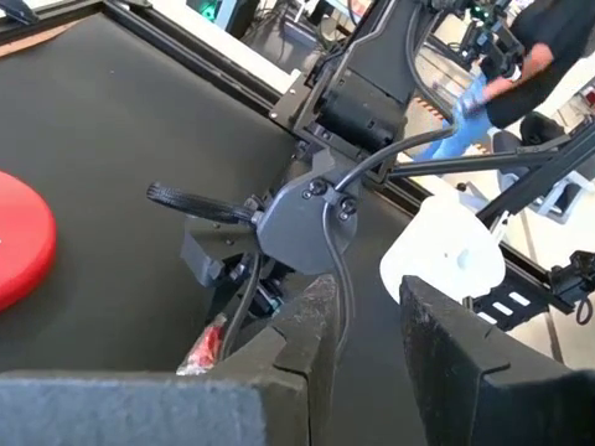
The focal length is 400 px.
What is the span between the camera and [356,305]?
52.1 cm

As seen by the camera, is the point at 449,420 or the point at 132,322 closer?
the point at 449,420

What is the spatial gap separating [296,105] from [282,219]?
49.8 cm

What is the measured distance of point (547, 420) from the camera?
0.141ft

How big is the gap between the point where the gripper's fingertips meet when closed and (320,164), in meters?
0.163

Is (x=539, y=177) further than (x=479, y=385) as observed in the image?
Yes

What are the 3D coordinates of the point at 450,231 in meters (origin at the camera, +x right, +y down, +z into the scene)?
(0.227, 0.012, 0.574)

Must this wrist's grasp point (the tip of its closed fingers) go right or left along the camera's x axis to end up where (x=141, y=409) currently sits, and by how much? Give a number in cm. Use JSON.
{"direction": "left", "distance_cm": 3.4}

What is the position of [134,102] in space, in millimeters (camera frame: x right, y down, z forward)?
(-218, -163, 564)

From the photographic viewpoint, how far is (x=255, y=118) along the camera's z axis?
67.1 centimetres

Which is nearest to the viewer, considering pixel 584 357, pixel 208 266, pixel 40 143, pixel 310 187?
pixel 310 187

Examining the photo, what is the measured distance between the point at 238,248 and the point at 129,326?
0.151 meters

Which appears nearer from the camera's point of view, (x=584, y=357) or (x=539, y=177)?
(x=539, y=177)

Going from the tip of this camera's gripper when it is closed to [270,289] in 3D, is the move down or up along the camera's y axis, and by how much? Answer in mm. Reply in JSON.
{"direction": "down", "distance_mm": 37}

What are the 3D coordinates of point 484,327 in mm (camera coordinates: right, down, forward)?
(35, 19, 71)

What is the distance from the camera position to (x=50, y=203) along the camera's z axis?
1.380 ft

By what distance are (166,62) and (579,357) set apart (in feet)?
9.090

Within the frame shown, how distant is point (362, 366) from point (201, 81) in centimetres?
50.2

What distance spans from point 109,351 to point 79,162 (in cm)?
22.0

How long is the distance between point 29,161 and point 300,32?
8.583 ft

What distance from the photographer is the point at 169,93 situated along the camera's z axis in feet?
1.995

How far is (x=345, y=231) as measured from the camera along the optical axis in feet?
0.856

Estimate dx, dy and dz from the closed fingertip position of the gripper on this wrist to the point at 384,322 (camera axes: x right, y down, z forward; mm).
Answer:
(96, 113, 415)

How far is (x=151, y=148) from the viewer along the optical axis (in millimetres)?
527

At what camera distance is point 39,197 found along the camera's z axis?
0.391 meters

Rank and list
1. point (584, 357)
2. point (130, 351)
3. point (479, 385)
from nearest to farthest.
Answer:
point (479, 385)
point (130, 351)
point (584, 357)

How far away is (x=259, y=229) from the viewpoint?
26.0 cm
